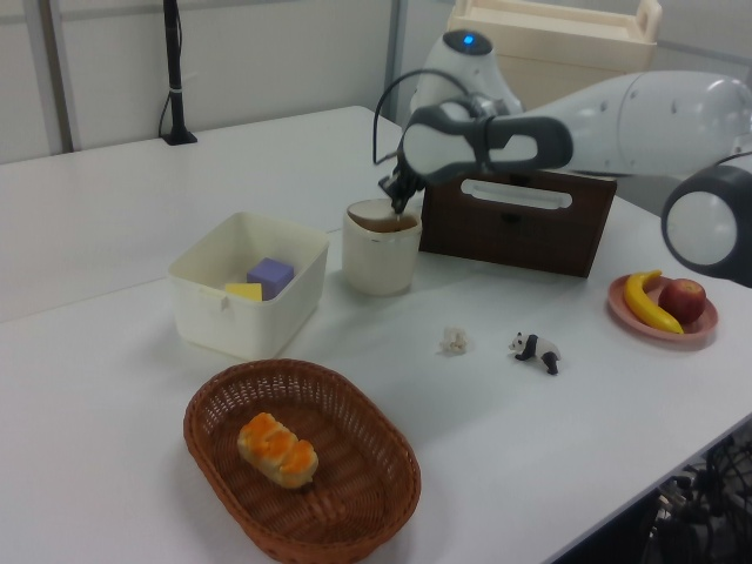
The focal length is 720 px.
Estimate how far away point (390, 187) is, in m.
1.142
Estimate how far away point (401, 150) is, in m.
1.111
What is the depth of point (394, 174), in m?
1.142
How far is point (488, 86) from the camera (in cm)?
94.5
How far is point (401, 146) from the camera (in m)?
1.110
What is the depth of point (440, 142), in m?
0.893
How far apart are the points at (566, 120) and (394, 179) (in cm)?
40.5
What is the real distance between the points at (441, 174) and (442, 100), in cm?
13.0
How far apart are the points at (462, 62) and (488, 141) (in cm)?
15.9
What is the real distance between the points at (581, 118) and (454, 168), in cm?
18.1
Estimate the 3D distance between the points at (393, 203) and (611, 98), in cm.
52.1
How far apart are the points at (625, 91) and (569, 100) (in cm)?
6.4
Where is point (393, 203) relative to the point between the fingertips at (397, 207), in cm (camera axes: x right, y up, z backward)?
-0.9, 0.4, 2.1
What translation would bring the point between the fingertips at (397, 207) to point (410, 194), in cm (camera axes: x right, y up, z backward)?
2.0, 1.8, 4.1
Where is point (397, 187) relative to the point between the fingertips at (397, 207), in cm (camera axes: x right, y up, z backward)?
-0.1, 2.9, 4.6
